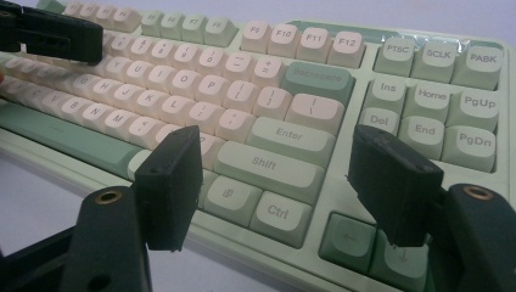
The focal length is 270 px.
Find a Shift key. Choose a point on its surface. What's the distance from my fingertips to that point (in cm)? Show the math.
Where the fingertips would meet: at (278, 161), depth ≈ 11.2 cm
Shift key: at (281, 174), depth ≈ 11.7 cm
Ahead = object depth − fingertip depth = 11.7 − 11.2 = 0.5 cm
Right of the fingertips ≈ 0.2 cm
Down from the fingertips ≈ 0.6 cm
Total distance = √(ahead² + right² + down²) = √(0.5² + 0.2² + 0.6²) = 0.8 cm
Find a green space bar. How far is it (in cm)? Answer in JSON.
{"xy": [102, 151], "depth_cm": 14.2}
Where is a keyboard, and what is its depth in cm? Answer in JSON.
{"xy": [276, 86], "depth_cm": 14.9}
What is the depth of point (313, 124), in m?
0.13
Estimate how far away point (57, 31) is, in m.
0.16
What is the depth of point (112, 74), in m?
0.18
